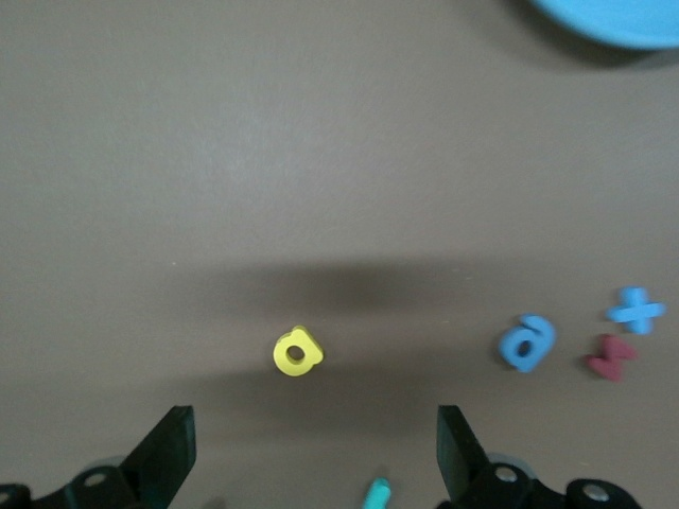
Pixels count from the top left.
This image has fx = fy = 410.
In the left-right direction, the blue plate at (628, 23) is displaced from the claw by 16.2 cm to the right.
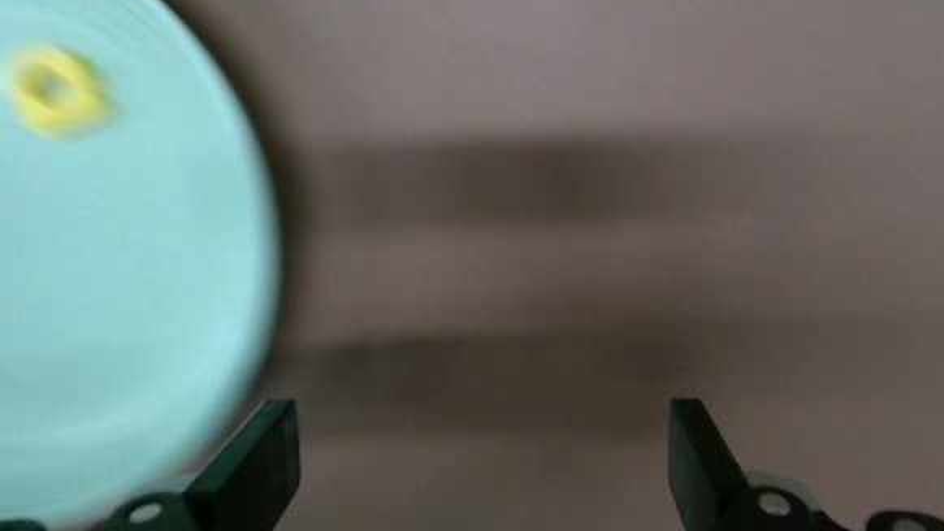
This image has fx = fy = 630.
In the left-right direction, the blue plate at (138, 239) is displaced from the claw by 11.6 cm to the left.
